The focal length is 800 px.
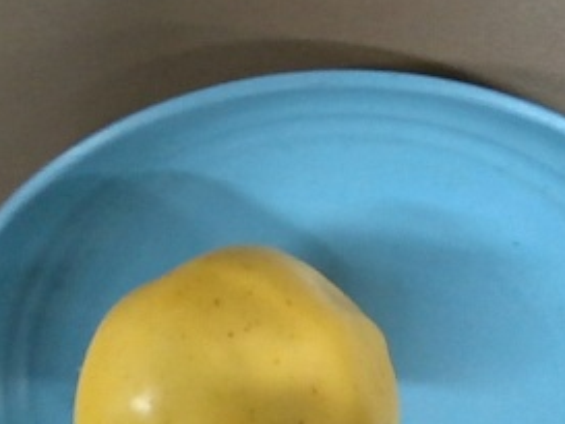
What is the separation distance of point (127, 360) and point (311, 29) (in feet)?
0.26

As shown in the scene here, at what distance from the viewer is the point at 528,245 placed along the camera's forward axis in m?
0.17

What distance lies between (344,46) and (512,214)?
0.165 feet

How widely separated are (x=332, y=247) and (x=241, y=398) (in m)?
0.06

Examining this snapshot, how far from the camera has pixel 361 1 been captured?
0.16 metres

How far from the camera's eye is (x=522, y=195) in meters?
0.17

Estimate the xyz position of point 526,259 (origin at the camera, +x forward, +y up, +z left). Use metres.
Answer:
(0.174, -0.010, -0.053)

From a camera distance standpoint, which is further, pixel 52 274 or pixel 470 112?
pixel 52 274

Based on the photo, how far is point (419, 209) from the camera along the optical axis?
0.17 metres

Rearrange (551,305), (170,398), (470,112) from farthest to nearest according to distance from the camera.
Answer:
1. (551,305)
2. (470,112)
3. (170,398)

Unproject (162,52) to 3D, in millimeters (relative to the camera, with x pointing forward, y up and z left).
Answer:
(172, 34, 26)

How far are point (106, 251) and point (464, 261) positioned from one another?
8.0cm

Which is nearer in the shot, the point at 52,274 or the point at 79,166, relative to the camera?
the point at 79,166

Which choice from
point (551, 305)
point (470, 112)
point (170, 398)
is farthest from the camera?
point (551, 305)

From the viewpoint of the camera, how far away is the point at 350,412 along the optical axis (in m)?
0.13

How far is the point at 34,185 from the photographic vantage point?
0.16m

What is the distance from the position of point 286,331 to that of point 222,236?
5.1 centimetres

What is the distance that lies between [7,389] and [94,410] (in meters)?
0.07

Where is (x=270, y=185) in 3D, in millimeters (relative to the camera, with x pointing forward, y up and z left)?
(173, 6, 3)

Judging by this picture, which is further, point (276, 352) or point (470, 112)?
point (470, 112)

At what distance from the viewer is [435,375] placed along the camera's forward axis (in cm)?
18.9

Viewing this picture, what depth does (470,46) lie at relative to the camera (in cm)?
16.5

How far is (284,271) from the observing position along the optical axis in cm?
14.2
